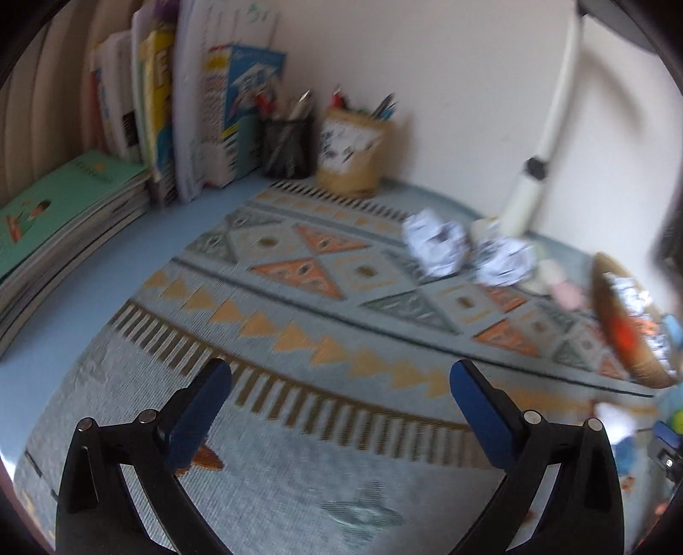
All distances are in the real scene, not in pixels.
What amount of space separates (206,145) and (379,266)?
0.27 m

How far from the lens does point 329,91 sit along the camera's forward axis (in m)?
0.34

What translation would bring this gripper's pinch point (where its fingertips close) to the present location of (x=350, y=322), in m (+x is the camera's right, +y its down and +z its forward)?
(0.009, -0.007, 0.062)

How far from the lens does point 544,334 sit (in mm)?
214

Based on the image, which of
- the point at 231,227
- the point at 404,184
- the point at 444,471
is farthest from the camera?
the point at 404,184

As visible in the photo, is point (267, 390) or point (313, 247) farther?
point (313, 247)

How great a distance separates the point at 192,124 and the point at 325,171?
7.60 inches

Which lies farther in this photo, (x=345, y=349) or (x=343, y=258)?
(x=343, y=258)

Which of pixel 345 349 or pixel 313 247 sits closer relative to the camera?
pixel 345 349

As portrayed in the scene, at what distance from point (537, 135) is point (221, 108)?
463 mm

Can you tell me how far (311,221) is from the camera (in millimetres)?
293

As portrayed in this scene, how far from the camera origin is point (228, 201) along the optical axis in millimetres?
306

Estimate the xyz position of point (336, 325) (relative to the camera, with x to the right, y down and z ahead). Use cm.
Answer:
(-0.2, 2.9, 18.8)

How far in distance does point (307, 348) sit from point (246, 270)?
0.304 ft

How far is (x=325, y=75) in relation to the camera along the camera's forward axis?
322mm

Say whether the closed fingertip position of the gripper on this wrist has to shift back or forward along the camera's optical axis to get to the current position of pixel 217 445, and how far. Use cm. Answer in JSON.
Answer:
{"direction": "back", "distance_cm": 1.9}

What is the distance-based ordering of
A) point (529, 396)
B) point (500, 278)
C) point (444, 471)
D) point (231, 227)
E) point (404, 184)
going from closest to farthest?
point (444, 471) → point (529, 396) → point (500, 278) → point (231, 227) → point (404, 184)

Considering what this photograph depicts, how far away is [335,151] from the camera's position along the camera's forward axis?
0.32m

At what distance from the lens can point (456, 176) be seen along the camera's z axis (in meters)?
0.37

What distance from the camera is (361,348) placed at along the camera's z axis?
17.7 cm

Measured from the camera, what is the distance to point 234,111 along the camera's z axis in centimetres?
27.6

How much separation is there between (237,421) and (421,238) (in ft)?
0.73

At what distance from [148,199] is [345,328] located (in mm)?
294

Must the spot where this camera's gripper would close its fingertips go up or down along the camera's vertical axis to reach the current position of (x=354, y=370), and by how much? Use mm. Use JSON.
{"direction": "down", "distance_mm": 20}

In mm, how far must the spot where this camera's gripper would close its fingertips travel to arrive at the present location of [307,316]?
66

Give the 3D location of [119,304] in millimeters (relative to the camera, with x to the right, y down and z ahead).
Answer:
(-182, 16, 161)

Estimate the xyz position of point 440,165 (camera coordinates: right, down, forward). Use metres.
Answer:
(0.163, -0.192, 0.369)
